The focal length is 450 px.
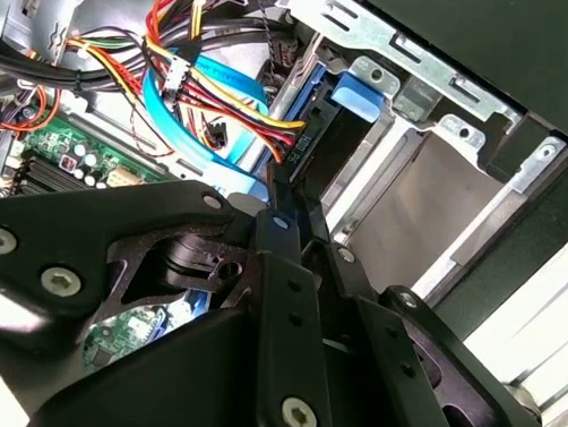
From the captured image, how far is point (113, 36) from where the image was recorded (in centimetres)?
27.1

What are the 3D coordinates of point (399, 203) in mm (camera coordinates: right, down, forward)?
(73, -6, 287)

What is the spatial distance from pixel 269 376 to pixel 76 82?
237mm

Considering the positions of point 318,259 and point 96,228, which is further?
point 318,259

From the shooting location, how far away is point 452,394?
10.2 centimetres

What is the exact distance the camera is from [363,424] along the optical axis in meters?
0.08

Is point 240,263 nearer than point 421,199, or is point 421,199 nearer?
point 240,263

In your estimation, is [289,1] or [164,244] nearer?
[164,244]

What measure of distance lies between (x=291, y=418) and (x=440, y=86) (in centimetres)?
11.1

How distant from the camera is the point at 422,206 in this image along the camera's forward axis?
0.25 metres

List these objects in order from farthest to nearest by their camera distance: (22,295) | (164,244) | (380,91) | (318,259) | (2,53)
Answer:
(2,53) > (380,91) > (318,259) > (164,244) > (22,295)

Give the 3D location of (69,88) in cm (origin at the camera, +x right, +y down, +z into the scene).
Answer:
(-12.3, -7.2, 25.1)

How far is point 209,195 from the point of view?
115 millimetres

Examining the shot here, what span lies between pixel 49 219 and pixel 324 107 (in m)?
0.10

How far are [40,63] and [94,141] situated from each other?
7.6cm

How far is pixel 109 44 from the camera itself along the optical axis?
274 millimetres

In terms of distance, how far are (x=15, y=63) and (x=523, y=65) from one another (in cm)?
22.8

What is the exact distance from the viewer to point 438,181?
243 mm

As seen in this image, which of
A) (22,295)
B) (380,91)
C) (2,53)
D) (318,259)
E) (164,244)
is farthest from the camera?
(2,53)

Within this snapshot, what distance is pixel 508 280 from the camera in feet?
0.52

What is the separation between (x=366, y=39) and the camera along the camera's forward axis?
0.440ft

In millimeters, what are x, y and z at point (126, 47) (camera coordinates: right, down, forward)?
(-99, -104, 277)
